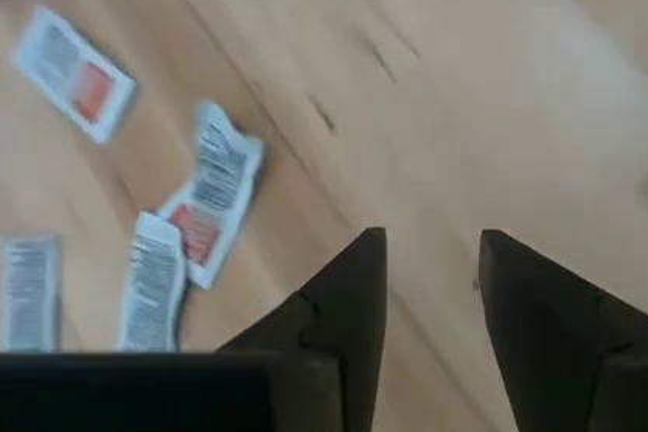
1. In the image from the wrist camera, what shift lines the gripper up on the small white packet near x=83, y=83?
5.4 inches left, 0.5 inches up
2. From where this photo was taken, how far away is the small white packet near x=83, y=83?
~8.2 inches
